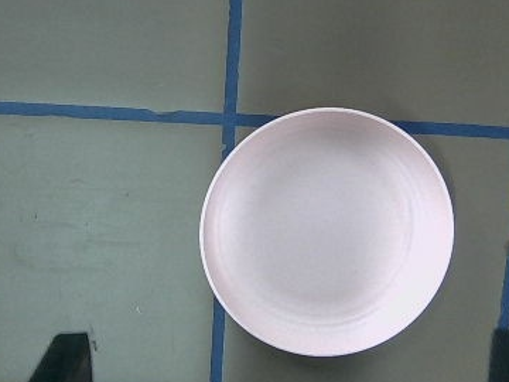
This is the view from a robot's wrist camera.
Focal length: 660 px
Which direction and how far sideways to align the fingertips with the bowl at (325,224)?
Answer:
right by 4.8 centimetres
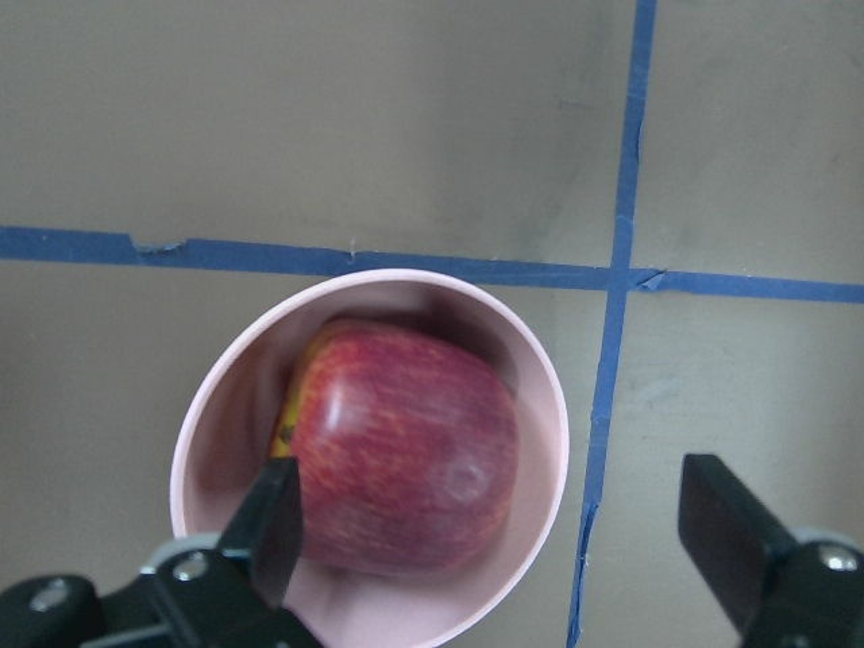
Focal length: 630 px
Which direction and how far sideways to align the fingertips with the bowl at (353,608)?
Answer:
left by 4.1 centimetres
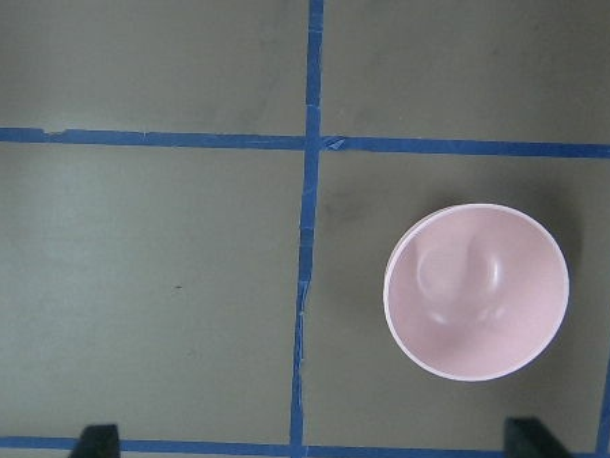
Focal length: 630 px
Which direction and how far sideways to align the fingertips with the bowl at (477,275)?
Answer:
right by 14.3 centimetres
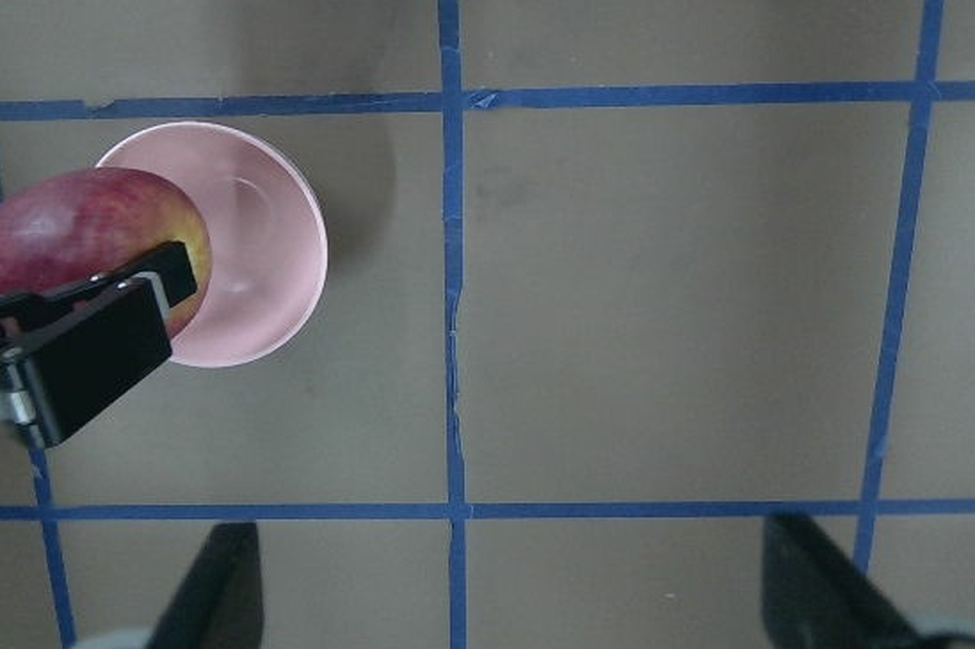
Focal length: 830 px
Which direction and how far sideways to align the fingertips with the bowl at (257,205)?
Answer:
left by 11.3 centimetres
